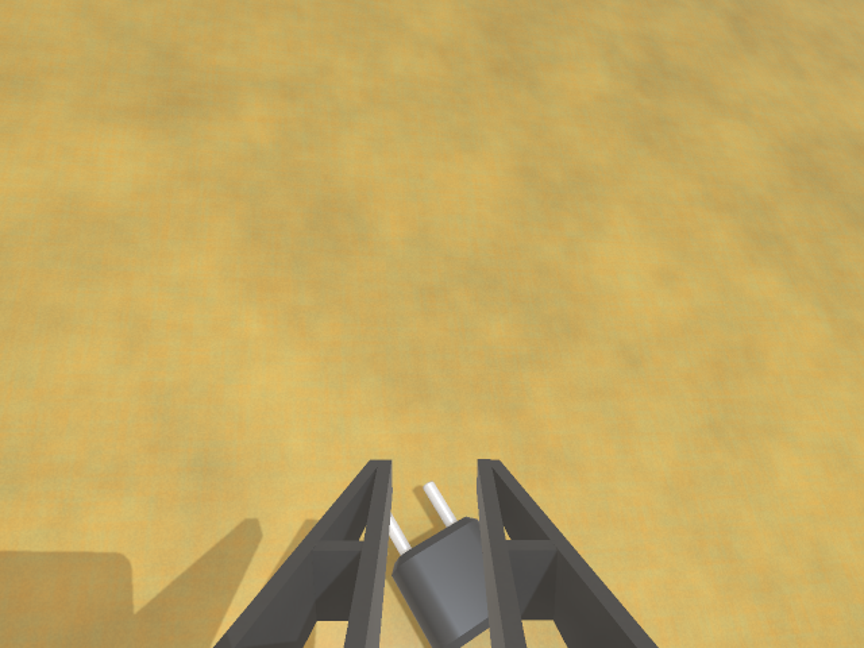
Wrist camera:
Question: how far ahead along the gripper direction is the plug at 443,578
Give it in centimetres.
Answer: 7.3

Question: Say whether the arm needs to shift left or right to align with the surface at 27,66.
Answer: left

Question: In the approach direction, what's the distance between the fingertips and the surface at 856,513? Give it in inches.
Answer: 5.6

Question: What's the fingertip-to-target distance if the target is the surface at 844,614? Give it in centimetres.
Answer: 22.6

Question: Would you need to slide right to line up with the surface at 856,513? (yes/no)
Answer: yes

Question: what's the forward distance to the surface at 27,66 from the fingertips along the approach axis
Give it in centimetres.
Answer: 23.0

